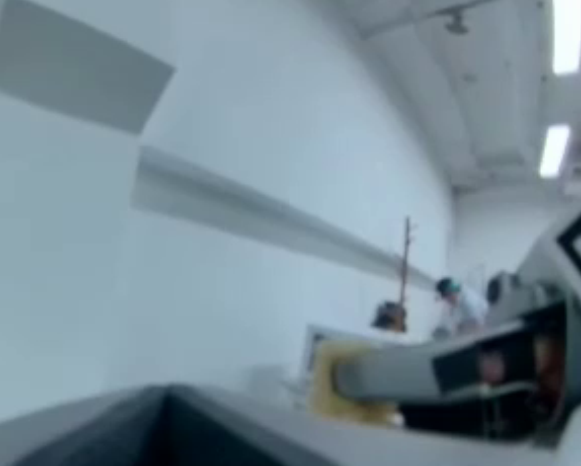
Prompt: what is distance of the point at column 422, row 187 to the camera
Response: 295.2cm

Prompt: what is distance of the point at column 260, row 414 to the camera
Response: 8.5cm

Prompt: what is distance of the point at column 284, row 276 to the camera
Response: 136.9cm

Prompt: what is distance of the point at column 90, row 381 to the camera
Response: 53.3cm

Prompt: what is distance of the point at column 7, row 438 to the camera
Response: 4.4cm

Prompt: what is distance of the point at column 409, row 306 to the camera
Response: 294.2cm

